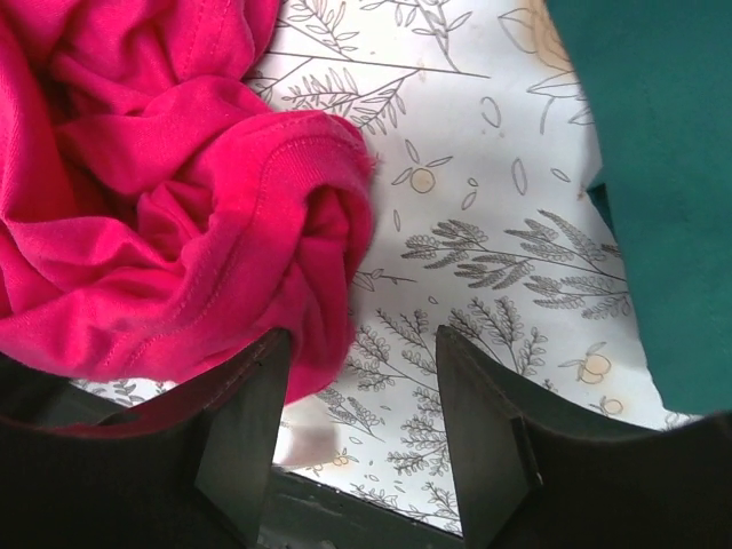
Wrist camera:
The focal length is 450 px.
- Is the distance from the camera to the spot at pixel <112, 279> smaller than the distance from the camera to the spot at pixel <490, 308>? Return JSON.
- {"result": true}
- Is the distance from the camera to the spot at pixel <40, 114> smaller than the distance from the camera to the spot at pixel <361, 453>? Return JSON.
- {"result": true}
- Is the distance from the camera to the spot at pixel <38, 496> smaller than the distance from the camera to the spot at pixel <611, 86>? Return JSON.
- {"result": true}
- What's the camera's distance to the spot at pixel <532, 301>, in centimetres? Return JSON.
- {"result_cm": 17.4}
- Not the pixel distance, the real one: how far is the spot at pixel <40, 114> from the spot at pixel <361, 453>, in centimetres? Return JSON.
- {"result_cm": 19.1}
